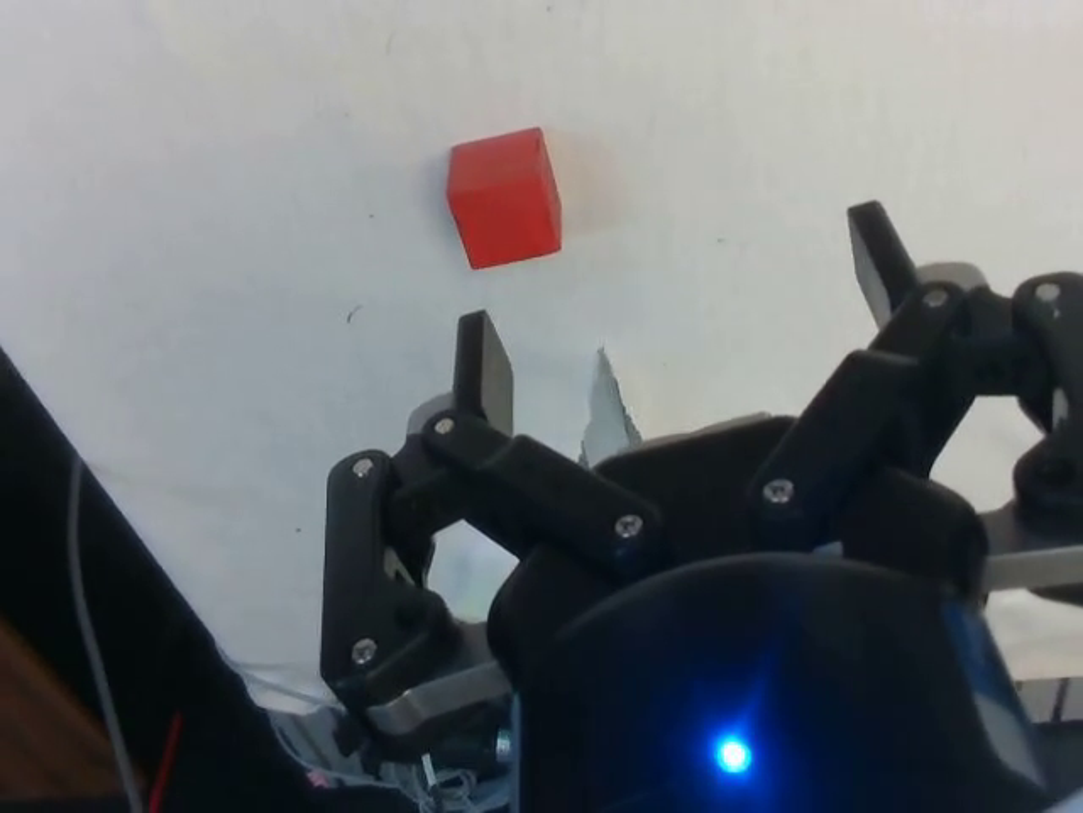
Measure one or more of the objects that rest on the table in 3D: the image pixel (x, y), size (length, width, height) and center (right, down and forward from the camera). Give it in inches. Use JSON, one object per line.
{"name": "red cube", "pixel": [503, 199], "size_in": [2.1, 1.9, 2.0], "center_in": [-0.7, -4.5, 21.5]}

